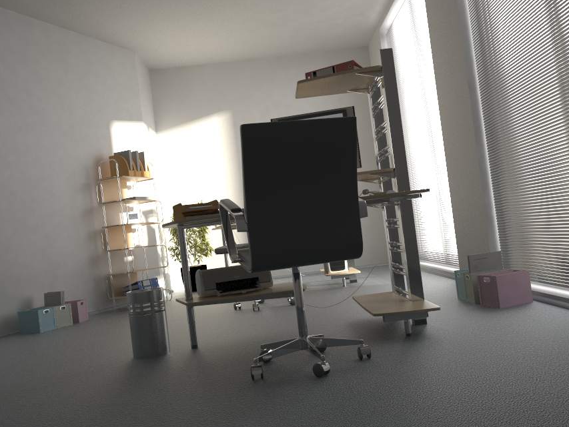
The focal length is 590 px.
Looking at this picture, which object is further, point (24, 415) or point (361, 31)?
point (361, 31)

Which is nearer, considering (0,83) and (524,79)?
(524,79)

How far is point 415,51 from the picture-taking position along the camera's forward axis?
5988 mm

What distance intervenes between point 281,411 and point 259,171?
3.02 feet

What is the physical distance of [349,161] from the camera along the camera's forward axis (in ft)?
8.10

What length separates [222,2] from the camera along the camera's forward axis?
600cm

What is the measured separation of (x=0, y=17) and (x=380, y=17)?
13.4 ft

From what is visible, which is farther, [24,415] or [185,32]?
[185,32]

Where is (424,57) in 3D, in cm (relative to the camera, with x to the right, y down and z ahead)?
(136, -152, 573)

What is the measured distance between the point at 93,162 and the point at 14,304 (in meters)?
1.78

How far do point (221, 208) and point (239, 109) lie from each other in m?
5.43

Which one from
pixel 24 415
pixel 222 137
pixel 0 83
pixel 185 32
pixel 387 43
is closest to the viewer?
pixel 24 415

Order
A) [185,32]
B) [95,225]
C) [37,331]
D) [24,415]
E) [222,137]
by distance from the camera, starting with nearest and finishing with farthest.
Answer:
[24,415]
[37,331]
[95,225]
[185,32]
[222,137]

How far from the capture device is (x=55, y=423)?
7.23ft

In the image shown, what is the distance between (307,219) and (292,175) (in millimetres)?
195

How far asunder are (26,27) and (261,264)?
4.59m

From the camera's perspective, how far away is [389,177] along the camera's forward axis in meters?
3.38

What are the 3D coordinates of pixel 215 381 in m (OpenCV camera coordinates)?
(-0.30, 0.72, 2.56)

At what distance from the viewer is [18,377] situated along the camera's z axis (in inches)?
126

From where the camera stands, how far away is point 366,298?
3633 mm

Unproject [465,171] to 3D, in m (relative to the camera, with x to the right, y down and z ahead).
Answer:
(1.45, -0.33, 4.71)

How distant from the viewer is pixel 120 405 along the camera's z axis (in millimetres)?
2341

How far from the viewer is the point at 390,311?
3.02 metres
